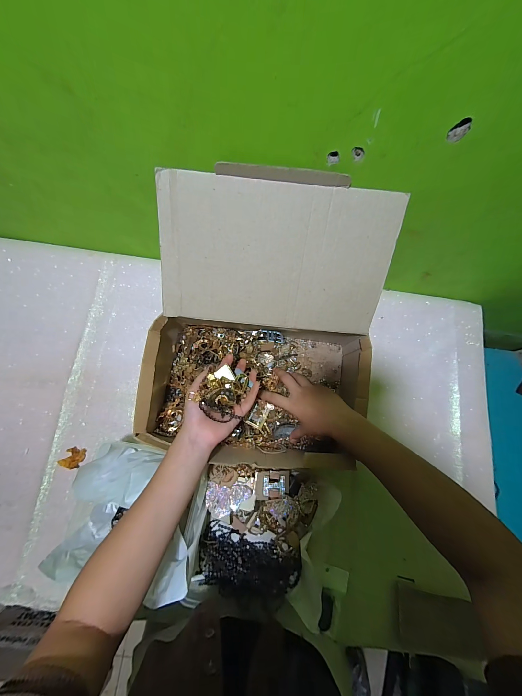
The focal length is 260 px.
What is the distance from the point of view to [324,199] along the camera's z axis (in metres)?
0.326

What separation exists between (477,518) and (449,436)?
0.247m

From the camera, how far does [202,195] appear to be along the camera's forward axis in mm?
330

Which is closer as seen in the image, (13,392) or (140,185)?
(140,185)

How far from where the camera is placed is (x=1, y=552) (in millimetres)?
412

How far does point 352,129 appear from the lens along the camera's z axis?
0.258 m

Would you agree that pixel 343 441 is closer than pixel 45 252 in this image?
Yes

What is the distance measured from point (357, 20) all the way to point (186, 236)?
25.7cm

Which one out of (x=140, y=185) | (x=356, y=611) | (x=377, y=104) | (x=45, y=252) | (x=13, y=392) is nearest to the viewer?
(x=377, y=104)

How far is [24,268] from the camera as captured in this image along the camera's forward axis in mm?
507

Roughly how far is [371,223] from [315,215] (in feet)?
0.235

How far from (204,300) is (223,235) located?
97 mm

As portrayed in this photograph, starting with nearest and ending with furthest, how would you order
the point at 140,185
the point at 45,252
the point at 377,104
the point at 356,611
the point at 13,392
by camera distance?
the point at 377,104, the point at 140,185, the point at 356,611, the point at 13,392, the point at 45,252

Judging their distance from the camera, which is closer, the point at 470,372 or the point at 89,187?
the point at 89,187

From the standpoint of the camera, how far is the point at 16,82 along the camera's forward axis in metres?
0.252

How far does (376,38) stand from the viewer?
0.211 m

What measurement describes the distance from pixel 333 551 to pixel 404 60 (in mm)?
609

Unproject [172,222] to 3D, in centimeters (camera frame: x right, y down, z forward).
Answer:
(-11.8, -16.8, 34.7)

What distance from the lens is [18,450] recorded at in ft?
1.458

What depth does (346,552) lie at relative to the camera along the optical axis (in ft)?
1.426

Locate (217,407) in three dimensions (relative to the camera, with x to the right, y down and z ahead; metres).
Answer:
(-0.060, 0.082, 0.355)

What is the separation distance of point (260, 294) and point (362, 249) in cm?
15.1

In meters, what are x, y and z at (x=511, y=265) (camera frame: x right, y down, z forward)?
(0.404, -0.133, 0.418)
